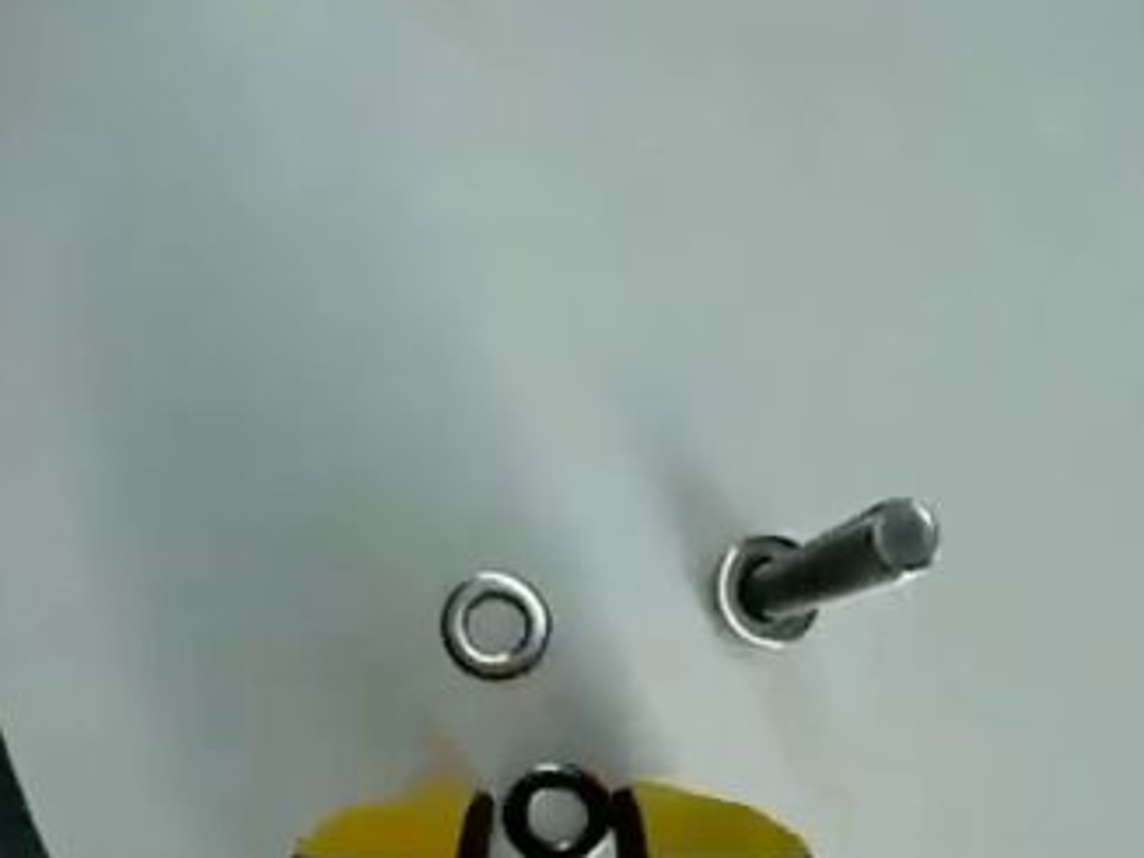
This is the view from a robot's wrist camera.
- In camera-relative terms, what left/right, up/down and forward/back movement carries the silver washer near <498, 625> to the position of the dark washer near <554, 817>? Use mm. No need to be exact.
= right 10; down 34; back 10
- Would a 40 millimeters gap between the fingers be wide enough for the silver washer near <498, 625>?
= Yes.
